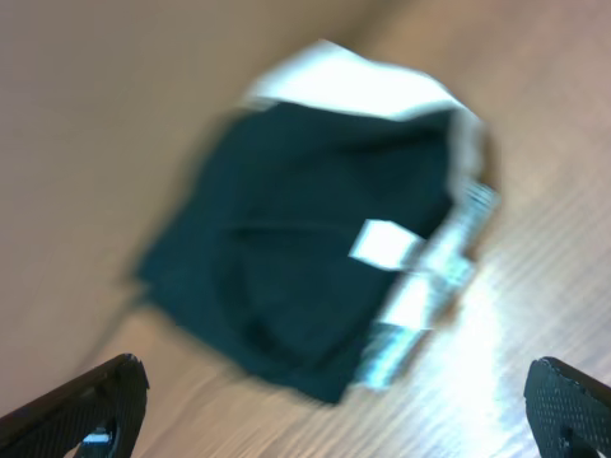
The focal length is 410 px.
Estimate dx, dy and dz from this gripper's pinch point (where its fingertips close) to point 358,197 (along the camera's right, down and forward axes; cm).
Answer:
(3.0, -5.6, 18.4)

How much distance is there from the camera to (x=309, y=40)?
1.450 ft

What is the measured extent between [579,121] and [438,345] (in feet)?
0.749

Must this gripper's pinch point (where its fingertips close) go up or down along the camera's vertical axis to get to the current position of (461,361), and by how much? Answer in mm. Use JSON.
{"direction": "down", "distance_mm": 79}

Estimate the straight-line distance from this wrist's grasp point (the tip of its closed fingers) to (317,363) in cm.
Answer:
20.6

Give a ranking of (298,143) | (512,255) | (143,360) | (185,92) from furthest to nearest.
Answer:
(143,360)
(185,92)
(512,255)
(298,143)

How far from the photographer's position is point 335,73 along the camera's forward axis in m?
0.354

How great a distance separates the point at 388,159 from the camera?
28.7cm

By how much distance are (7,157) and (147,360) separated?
30.0 centimetres

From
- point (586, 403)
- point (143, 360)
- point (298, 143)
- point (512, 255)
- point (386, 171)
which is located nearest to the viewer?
point (586, 403)

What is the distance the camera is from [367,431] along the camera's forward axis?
1.219 ft

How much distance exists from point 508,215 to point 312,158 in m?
0.184

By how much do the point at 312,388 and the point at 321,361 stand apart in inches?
1.23

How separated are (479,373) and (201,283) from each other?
23.5 cm

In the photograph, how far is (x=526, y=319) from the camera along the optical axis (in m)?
0.324

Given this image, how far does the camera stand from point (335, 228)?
27.7 cm

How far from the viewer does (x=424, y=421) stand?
0.348 meters

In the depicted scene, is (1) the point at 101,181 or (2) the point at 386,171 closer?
(2) the point at 386,171

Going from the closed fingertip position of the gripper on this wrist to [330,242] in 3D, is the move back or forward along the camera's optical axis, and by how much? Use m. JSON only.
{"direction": "forward", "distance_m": 0.183}

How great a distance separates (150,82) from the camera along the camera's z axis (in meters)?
0.365

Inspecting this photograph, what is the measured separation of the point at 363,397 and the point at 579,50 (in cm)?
37.0

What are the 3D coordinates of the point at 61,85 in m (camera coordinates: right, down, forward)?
(-0.183, -0.108, 0.322)

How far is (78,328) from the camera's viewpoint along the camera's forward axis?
0.528 m

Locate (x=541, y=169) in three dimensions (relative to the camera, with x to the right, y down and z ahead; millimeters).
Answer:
(205, -51, 343)

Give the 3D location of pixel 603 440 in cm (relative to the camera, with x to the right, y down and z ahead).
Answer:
(5.1, 3.6, 6.6)

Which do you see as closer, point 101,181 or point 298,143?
point 298,143

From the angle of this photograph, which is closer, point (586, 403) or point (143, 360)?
point (586, 403)
